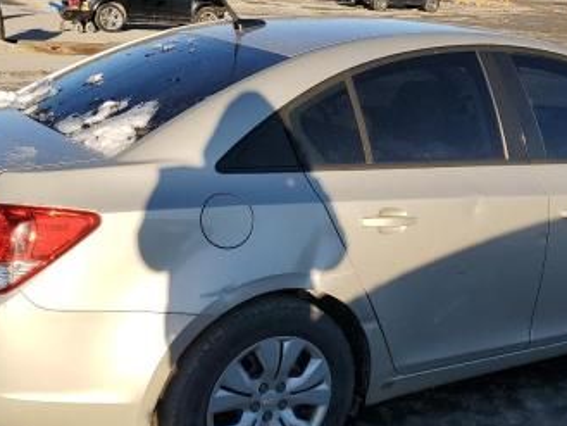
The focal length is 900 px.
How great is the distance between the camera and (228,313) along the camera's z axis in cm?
297

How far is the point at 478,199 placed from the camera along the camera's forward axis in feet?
11.3

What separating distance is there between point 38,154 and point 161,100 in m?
0.51

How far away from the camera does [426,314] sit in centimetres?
341

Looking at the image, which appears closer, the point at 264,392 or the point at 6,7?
the point at 264,392

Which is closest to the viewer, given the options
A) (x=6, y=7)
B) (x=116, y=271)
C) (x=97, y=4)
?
(x=116, y=271)

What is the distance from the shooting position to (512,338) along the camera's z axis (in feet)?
12.1

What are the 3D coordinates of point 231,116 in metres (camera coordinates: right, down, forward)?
(-0.18, -0.33, 3.12)

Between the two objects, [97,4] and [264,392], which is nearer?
[264,392]

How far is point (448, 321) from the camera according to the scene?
348 centimetres

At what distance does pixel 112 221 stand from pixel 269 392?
81 centimetres

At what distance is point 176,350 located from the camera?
2908 millimetres

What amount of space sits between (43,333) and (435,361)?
1.52m

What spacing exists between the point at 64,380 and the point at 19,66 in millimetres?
13569

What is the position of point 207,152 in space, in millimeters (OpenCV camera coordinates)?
(-252, -201, 3034)

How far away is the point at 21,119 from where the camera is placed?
11.7 feet

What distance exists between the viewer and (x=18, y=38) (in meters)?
20.5

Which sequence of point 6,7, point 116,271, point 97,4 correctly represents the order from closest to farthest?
point 116,271 → point 97,4 → point 6,7

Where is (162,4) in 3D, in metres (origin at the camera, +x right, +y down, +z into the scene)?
(-3.21, -5.57, 24.53)

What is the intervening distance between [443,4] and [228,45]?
4906cm

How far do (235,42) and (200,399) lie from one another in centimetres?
154

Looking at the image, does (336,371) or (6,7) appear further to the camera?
(6,7)

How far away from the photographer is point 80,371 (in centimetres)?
286
